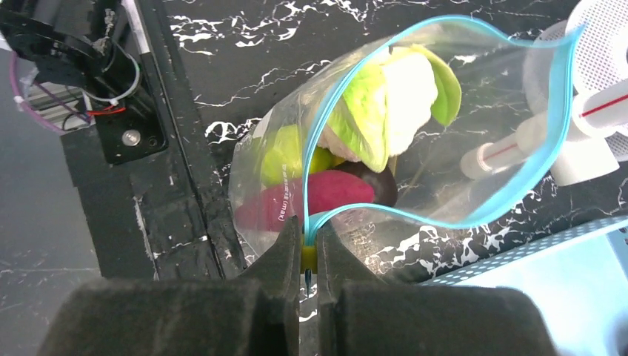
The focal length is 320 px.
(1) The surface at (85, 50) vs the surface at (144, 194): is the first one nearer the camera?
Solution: Yes.
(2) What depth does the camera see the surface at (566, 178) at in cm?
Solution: 23.4 cm.
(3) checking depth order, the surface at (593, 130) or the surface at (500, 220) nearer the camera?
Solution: The surface at (593, 130).
